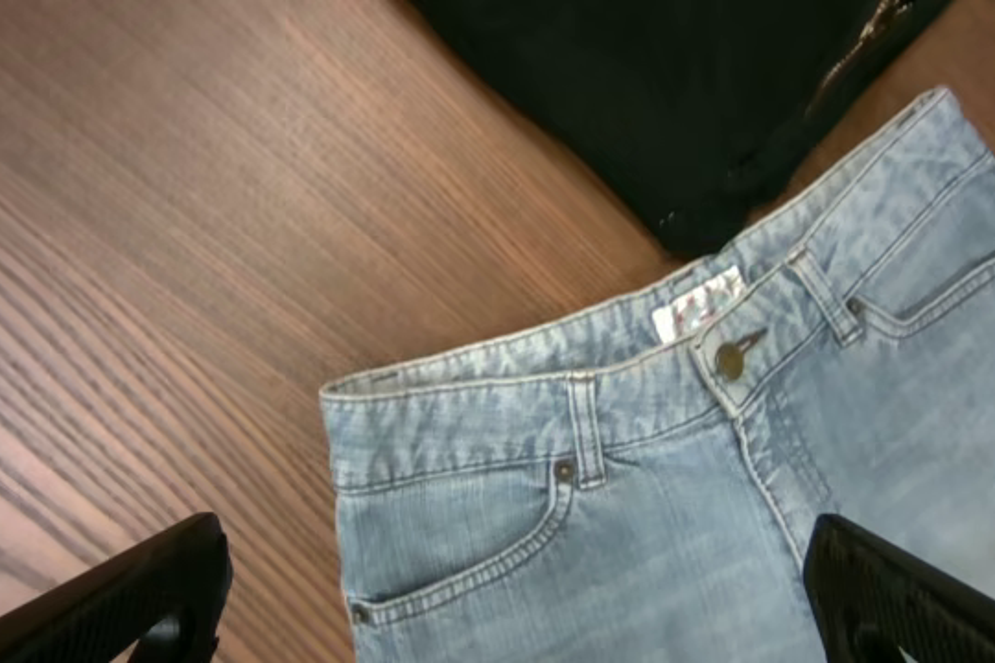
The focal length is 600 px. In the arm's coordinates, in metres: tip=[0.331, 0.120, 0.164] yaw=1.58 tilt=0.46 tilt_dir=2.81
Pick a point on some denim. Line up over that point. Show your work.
Denim: at (588, 481)
Going straight down, the gripper lands at: (457, 403)
Offset right in the image ≈ 0.062 m
Offset up in the image ≈ -0.040 m
Image right, in the arm's axes = (cos(yaw), sin(yaw)) = (cos(1.58), sin(1.58)) = (-0.009, 1.000)
Image up, in the arm's axes = (-sin(yaw), cos(yaw)) = (-1.000, -0.009)
Move = offset right * image right + offset up * image up = 0.062 * (-0.009, 1.000) + (-0.040) * (-1.000, -0.009) = (0.039, 0.062) m
Target = tip + move = (0.331, 0.120) + (0.039, 0.062) = (0.370, 0.182) m
Distance to move = sqrt(0.039^2 + 0.062^2) = 0.073 m
Lined up to begin with (within 0.02 m)? 0.073 >= 0.02, so no
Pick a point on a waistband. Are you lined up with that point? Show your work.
Waistband: at (568, 389)
Going straight down, the gripper lands at: (457, 403)
Offset right in the image ≈ 0.051 m
Offset up in the image ≈ 0.004 m
Image right, in the arm's axes = (cos(yaw), sin(yaw)) = (cos(1.58), sin(1.58)) = (-0.009, 1.000)
Image up, in the arm's axes = (-sin(yaw), cos(yaw)) = (-1.000, -0.009)
Move = offset right * image right + offset up * image up = 0.051 * (-0.009, 1.000) + 0.004 * (-1.000, -0.009) = (-0.004, 0.051) m
Target = tip + move = (0.331, 0.120) + (-0.004, 0.051) = (0.327, 0.171) m
Distance to move = sqrt((-0.004)^2 + 0.051^2) = 0.051 m
Lined up (within 0.02 m)? 0.051 >= 0.02, so no
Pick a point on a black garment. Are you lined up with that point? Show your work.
Black garment: at (691, 91)
Going straight down, the gripper lands at: (457, 403)
Offset right in the image ≈ 0.093 m
Offset up in the image ≈ 0.129 m
Image right, in the arm's axes = (cos(yaw), sin(yaw)) = (cos(1.58), sin(1.58)) = (-0.009, 1.000)
Image up, in the arm's axes = (-sin(yaw), cos(yaw)) = (-1.000, -0.009)
Move = offset right * image right + offset up * image up = 0.093 * (-0.009, 1.000) + 0.129 * (-1.000, -0.009) = (-0.130, 0.092) m
Target = tip + move = (0.331, 0.120) + (-0.130, 0.092) = (0.201, 0.212) m
Distance to move = sqrt((-0.130)^2 + 0.092^2) = 0.159 m
Lined up (within 0.02 m)? 0.159 >= 0.02, so no
